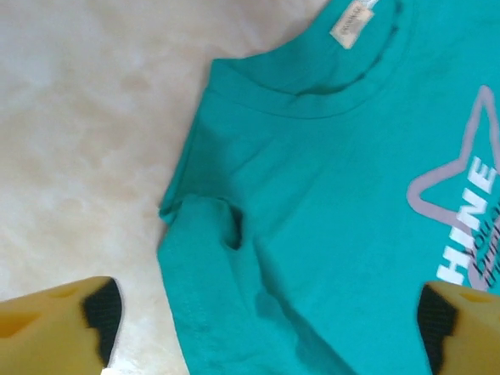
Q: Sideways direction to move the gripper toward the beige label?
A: right
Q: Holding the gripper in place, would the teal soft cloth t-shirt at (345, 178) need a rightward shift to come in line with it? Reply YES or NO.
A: NO
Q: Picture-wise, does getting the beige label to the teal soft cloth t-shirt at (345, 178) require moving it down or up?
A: down
